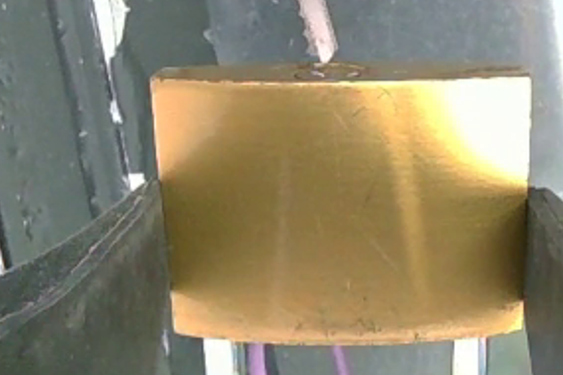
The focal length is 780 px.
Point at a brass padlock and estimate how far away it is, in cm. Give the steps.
Pixel: (344, 200)
Edge pixels: (164, 203), (524, 203)
Apparent size = 524 - 164 = 360 px
Physical size ≈ 6.3 cm
Depth = focal length × physical size / apparent size = 780 × 6.3 / 360 = 13.7 cm
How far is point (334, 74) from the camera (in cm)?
13.4
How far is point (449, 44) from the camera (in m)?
0.56
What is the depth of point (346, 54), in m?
0.48
